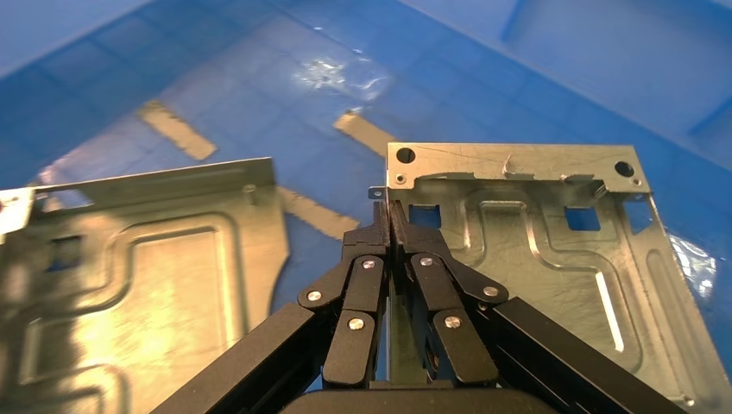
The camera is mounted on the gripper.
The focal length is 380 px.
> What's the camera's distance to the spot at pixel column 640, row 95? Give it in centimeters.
28.0 cm.
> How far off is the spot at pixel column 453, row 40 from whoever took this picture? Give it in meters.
0.301 m.
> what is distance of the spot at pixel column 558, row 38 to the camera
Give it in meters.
0.289 m.
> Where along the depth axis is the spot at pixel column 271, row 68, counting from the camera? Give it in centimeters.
27.5 cm.
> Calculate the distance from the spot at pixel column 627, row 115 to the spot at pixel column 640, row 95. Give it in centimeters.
1.6 cm.
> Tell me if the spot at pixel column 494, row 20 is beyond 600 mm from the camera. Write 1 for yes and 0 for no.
0
